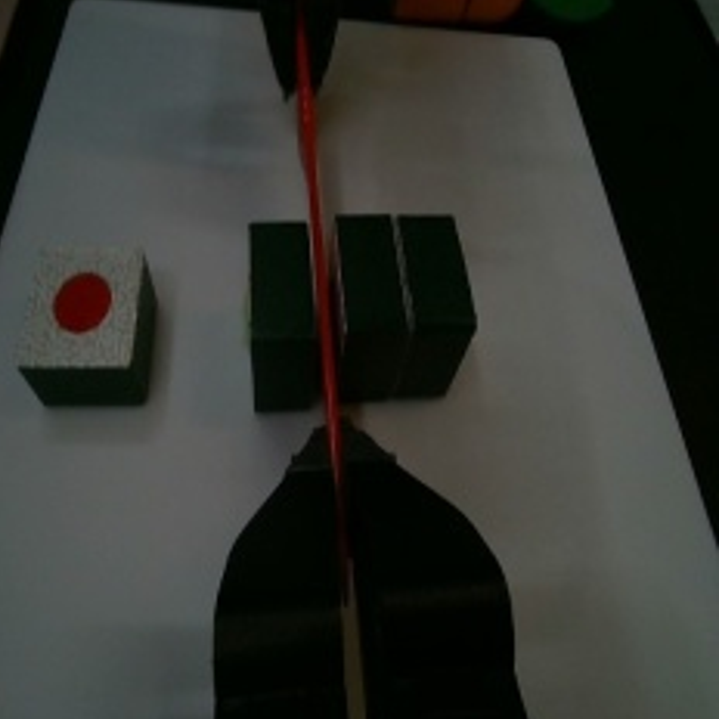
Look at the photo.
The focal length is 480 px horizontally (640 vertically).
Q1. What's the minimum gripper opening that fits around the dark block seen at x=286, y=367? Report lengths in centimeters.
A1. 1.9 centimeters.

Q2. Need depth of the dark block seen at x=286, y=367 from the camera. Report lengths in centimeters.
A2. 15.3 centimeters.

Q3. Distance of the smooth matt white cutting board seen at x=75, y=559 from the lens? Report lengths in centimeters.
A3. 15.4 centimeters.

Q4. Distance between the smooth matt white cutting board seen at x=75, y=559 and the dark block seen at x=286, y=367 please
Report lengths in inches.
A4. 3.3 inches.

